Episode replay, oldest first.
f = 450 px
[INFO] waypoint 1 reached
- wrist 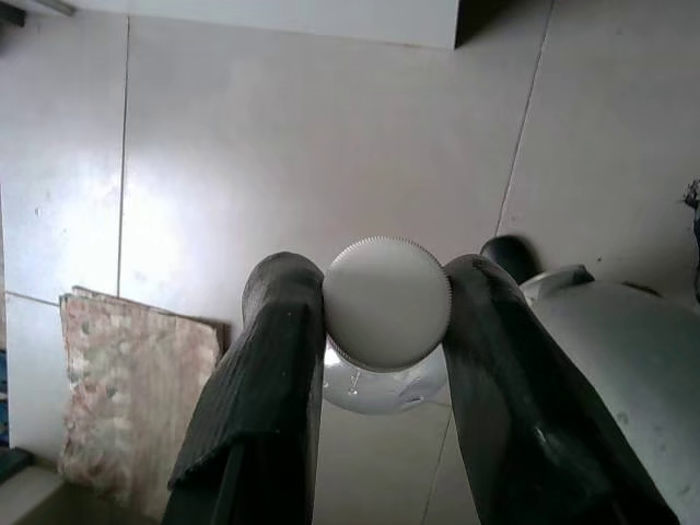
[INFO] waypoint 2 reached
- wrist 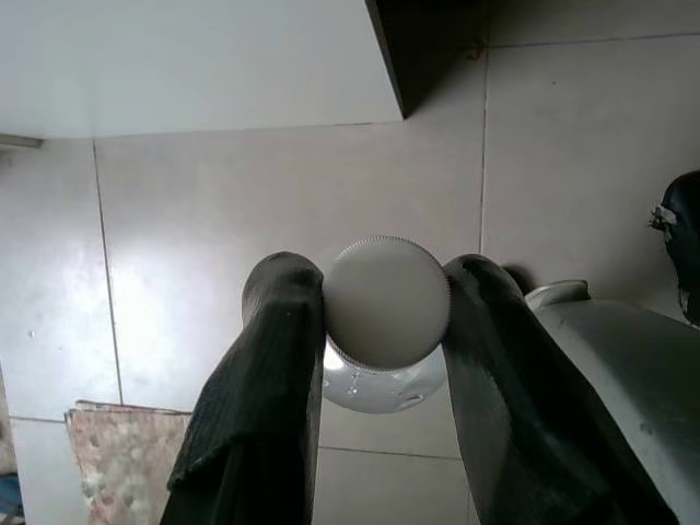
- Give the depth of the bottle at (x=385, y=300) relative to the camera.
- 0.087 m.
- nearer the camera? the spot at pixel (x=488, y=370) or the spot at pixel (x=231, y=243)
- The spot at pixel (x=488, y=370).
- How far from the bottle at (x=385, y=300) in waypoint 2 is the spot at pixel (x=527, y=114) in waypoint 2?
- 0.570 m.
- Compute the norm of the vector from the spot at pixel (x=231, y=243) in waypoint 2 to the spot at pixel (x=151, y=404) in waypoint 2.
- 0.334 m.
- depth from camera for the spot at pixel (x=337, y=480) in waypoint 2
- 0.725 m.
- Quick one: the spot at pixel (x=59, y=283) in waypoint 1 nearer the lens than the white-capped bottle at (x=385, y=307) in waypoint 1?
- No.
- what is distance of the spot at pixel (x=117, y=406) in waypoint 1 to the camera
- 0.815 m.
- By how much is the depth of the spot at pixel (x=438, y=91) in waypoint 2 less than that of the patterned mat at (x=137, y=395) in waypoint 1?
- 0.213 m.
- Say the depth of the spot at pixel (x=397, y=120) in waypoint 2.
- 0.592 m.
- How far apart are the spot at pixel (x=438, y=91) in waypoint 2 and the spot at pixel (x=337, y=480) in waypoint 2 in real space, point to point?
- 0.621 m.
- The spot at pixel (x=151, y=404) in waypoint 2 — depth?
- 0.768 m.
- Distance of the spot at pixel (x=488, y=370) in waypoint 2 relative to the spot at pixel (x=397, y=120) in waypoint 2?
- 0.563 m.
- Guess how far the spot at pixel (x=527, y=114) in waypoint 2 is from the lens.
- 0.575 m.
